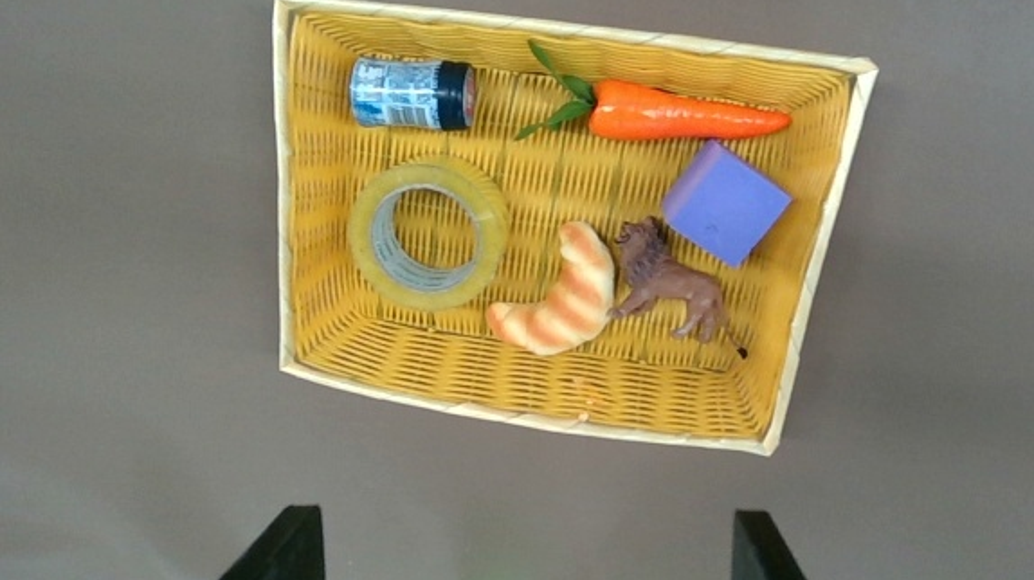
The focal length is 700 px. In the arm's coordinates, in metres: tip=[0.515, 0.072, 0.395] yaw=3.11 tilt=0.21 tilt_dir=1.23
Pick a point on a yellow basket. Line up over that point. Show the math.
Yellow basket: pixel (642, 386)
Where the gripper would land: (593, 194)
Gap right in the image: about 0.040 m
Gap up in the image: about -0.151 m
Image right, in the arm's axes = (cos(yaw), sin(yaw)) = (cos(3.11), sin(3.11)) = (-1.000, 0.032)
Image up, in the arm's axes = (-sin(yaw), cos(yaw)) = (-0.032, -1.000)
Move = gap right * image right + gap up * image up = 0.040 * (-1.000, 0.032) + (-0.151) * (-0.032, -1.000) = (-0.035, 0.152) m
Target = tip + move = (0.515, 0.072) + (-0.035, 0.152) = (0.480, 0.224) m
Distance to move = sqrt((-0.035)^2 + 0.152^2) = 0.156 m
Lined up before moving (within 0.02 m)? 0.156 >= 0.02, so no
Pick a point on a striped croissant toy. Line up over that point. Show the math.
Striped croissant toy: pixel (570, 316)
Where the gripper would land: (593, 194)
Gap right in the image: about -0.017 m
Gap up in the image: about -0.088 m
Image right, in the arm's axes = (cos(yaw), sin(yaw)) = (cos(3.11), sin(3.11)) = (-1.000, 0.032)
Image up, in the arm's axes = (-sin(yaw), cos(yaw)) = (-0.032, -1.000)
Move = gap right * image right + gap up * image up = -0.017 * (-1.000, 0.032) + (-0.088) * (-0.032, -1.000) = (0.020, 0.087) m
Target = tip + move = (0.515, 0.072) + (0.020, 0.087) = (0.535, 0.159) m
Distance to move = sqrt(0.020^2 + 0.087^2) = 0.089 m
Lined up before moving (within 0.02 m)? 0.089 >= 0.02, so no
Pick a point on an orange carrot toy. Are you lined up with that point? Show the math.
Orange carrot toy: pixel (631, 112)
Where the gripper would land: (593, 194)
Gap right in the image: about 0.027 m
Gap up in the image: about 0.065 m
Image right, in the arm's axes = (cos(yaw), sin(yaw)) = (cos(3.11), sin(3.11)) = (-1.000, 0.032)
Image up, in the arm's axes = (-sin(yaw), cos(yaw)) = (-0.032, -1.000)
Move = gap right * image right + gap up * image up = 0.027 * (-1.000, 0.032) + 0.065 * (-0.032, -1.000) = (-0.029, -0.064) m
Target = tip + move = (0.515, 0.072) + (-0.029, -0.064) = (0.486, 0.008) m
Distance to move = sqrt((-0.029)^2 + (-0.064)^2) = 0.070 m
Lined up (within 0.02 m)? 0.070 >= 0.02, so no
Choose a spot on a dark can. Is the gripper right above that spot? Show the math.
Dark can: pixel (429, 94)
Where the gripper would land: (593, 194)
Gap right in the image: about -0.110 m
Gap up in the image: about 0.079 m
Image right, in the arm's axes = (cos(yaw), sin(yaw)) = (cos(3.11), sin(3.11)) = (-1.000, 0.032)
Image up, in the arm's axes = (-sin(yaw), cos(yaw)) = (-0.032, -1.000)
Move = gap right * image right + gap up * image up = -0.110 * (-1.000, 0.032) + 0.079 * (-0.032, -1.000) = (0.107, -0.083) m
Target = tip + move = (0.515, 0.072) + (0.107, -0.083) = (0.622, -0.011) m
Distance to move = sqrt(0.107^2 + (-0.083)^2) = 0.135 m
Lined up (within 0.02 m)? 0.135 >= 0.02, so no
